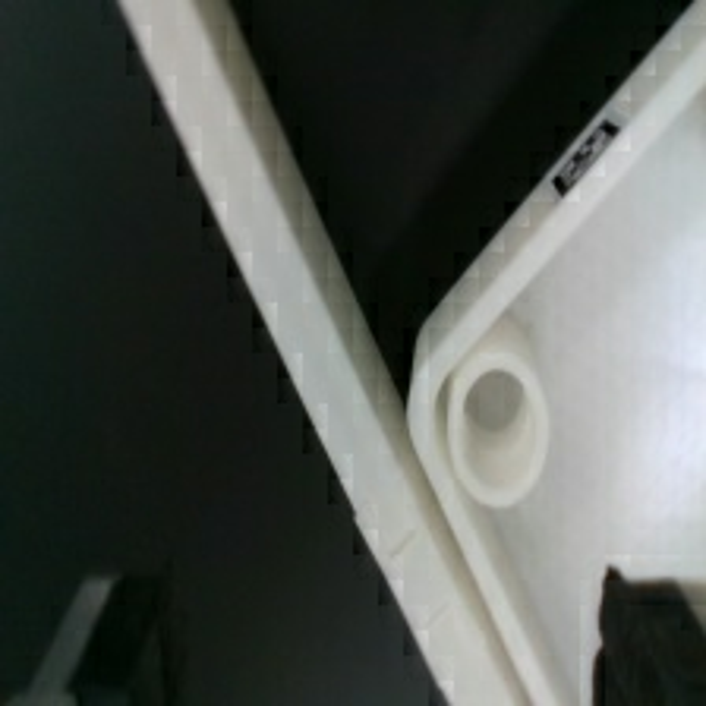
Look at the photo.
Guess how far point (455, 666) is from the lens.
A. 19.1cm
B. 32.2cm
A. 19.1cm
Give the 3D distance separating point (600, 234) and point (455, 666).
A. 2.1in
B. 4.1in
B. 4.1in
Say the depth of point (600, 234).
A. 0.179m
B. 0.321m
A. 0.179m
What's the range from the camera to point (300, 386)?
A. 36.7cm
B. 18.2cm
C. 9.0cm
B. 18.2cm
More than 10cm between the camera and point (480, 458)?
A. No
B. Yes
B. Yes
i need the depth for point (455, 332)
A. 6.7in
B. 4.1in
A. 6.7in
